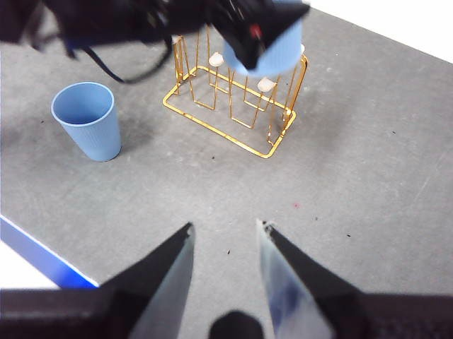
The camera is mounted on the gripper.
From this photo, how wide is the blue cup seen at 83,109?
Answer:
around 3.0 inches
